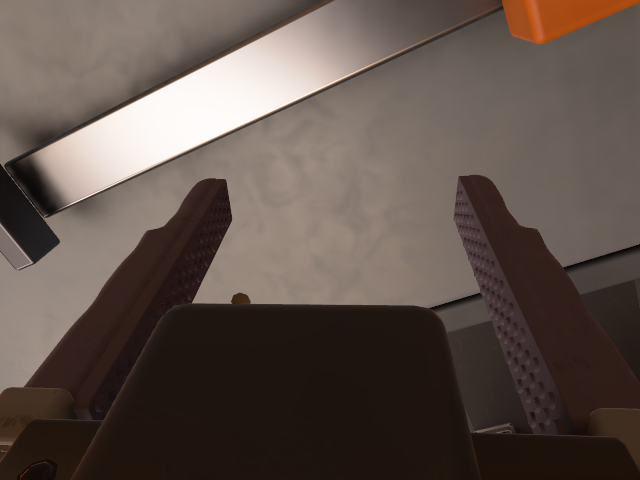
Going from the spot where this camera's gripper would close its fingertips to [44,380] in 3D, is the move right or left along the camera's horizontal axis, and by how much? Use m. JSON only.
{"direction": "left", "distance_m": 0.058}

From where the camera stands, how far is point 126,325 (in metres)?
0.10

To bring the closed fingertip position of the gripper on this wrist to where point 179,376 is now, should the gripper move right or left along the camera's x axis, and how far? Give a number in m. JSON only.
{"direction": "left", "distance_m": 0.020}

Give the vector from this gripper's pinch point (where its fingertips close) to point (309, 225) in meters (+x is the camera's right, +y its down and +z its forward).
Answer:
(-0.016, 0.003, 0.217)

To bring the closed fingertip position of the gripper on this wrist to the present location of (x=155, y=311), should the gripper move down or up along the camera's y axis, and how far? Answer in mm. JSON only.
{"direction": "down", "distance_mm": 31}

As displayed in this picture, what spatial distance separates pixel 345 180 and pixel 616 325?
0.99 metres

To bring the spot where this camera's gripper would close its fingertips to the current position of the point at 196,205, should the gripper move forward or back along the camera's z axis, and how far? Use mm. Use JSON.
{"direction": "back", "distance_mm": 20}

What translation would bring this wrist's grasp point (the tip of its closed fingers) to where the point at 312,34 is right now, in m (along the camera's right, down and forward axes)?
(-0.012, -0.113, 0.123)

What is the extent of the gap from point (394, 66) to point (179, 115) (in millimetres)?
152

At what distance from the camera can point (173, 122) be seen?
0.33 metres

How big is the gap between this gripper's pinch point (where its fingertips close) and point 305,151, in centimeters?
19.6

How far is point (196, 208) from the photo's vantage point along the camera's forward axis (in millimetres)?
146

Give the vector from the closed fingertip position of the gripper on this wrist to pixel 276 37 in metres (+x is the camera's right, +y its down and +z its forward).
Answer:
(-0.035, -0.112, 0.125)

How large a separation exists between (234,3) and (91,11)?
0.10 meters

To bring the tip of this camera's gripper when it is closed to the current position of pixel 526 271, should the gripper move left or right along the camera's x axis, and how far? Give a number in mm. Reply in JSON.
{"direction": "right", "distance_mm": 40}

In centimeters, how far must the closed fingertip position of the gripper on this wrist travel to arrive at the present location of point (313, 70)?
16.3

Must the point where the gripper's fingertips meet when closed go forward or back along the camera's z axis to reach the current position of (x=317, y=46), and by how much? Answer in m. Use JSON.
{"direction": "forward", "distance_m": 0.126}

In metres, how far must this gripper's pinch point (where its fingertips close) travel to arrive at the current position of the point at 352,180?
0.20

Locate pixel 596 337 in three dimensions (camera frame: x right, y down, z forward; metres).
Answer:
(0.053, 0.019, 0.089)

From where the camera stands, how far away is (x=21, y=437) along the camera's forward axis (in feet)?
0.21
